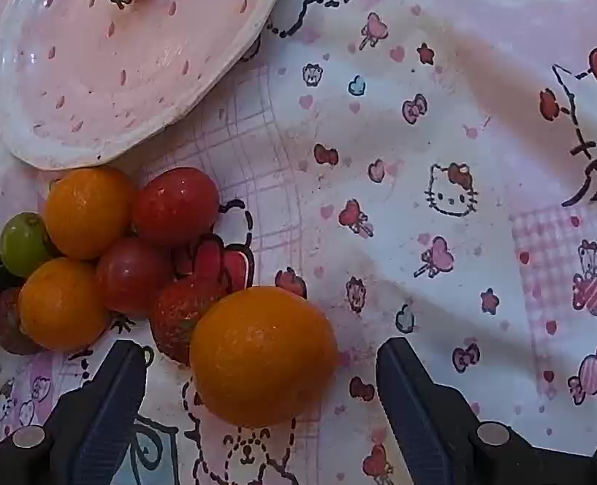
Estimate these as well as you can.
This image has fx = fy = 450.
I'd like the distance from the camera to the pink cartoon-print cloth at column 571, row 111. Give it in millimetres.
Depth: 111mm.

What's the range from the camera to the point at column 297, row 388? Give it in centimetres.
Estimated at 11.8cm.

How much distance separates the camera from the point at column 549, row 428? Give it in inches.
Depth: 4.3in.

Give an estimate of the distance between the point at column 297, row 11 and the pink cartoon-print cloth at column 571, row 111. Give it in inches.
4.3in

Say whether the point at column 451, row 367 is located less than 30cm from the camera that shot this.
Yes

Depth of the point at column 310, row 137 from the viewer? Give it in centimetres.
Its depth is about 15.8cm.

